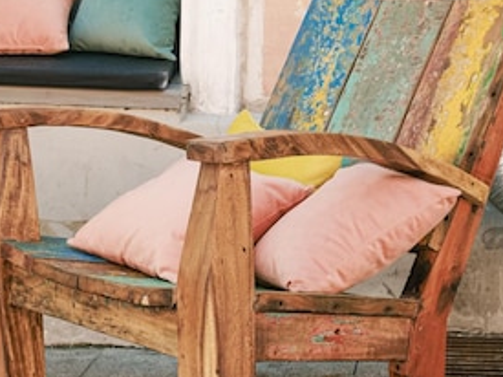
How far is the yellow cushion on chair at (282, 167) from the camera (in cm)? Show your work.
Opposite edges: (227, 127), (329, 178)
Actual span: about 27.3 cm
Span in pixels = sqrt((329 - 227)^2 + (178 - 127)^2) = 114 px
Focal length: about 1580 px
Depth = focal length * actual span / span in pixels = 1580 * 27.3 / 114 = 378.4 cm
